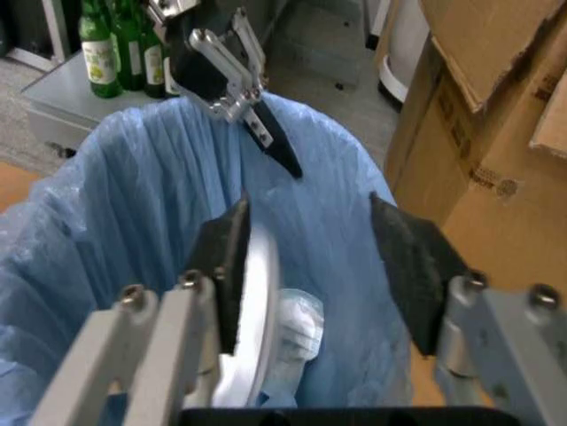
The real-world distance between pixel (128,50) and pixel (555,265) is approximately 0.920 metres.
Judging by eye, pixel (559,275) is 0.504 metres from the camera.
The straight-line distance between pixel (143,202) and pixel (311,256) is 0.161 metres.
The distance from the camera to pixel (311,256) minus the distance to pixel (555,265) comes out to -0.204 metres.
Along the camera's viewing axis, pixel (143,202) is 0.235 metres out.
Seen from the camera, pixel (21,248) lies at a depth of 0.161 metres.
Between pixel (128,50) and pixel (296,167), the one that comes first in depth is pixel (296,167).
